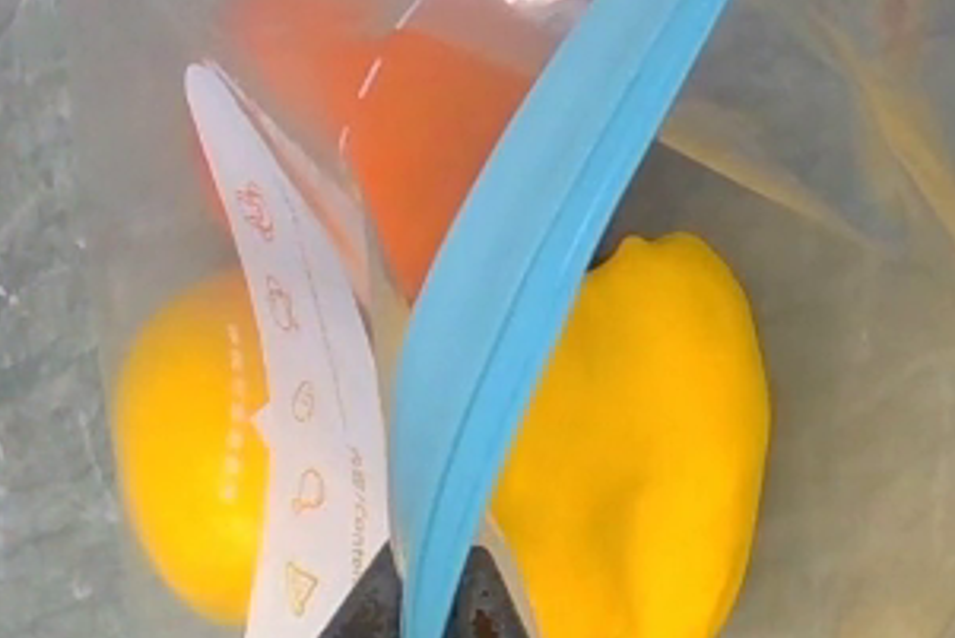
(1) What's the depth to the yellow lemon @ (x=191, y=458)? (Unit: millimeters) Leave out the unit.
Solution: 278
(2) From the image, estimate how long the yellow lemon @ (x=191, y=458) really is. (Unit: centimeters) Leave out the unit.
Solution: 6.6
